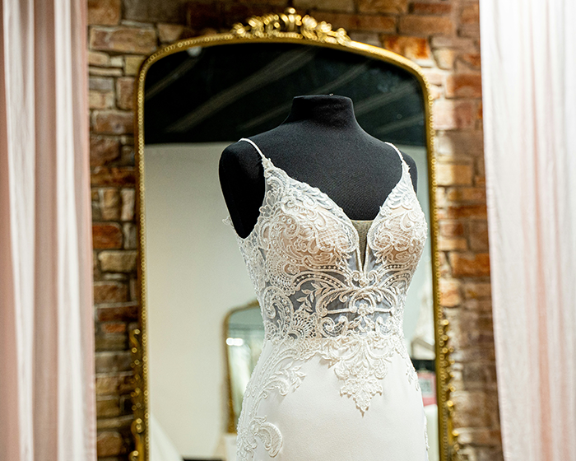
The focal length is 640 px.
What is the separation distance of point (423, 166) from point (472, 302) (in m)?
0.57

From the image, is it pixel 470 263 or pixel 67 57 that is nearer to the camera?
pixel 67 57

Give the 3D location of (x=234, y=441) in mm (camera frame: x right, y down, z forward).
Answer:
(-177, 704, 2119)

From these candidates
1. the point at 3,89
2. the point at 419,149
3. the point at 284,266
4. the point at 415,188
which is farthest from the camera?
the point at 419,149

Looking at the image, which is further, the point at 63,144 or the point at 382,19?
the point at 382,19

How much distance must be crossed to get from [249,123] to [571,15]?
1185mm

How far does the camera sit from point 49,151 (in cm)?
202

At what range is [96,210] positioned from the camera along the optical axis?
7.17 ft

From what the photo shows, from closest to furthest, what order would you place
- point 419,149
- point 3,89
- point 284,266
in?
point 284,266 → point 3,89 → point 419,149

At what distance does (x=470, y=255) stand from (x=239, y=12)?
1.28 m

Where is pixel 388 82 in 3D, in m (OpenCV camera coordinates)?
(0.38, -0.55, 2.38)

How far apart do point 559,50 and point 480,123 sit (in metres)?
0.40

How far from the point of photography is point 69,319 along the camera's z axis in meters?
1.98

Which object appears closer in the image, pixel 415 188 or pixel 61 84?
pixel 415 188

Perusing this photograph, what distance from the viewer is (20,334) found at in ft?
6.24

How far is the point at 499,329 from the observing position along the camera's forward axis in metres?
2.30

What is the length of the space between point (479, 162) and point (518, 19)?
546mm

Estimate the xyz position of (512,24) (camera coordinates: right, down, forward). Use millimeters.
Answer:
(814, -748, 2307)

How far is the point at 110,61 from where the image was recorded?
2213 mm

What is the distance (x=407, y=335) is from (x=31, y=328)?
1278mm

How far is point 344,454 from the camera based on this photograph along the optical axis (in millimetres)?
1200

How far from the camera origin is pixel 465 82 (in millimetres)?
2523

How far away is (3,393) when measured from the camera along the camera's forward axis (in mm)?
1876
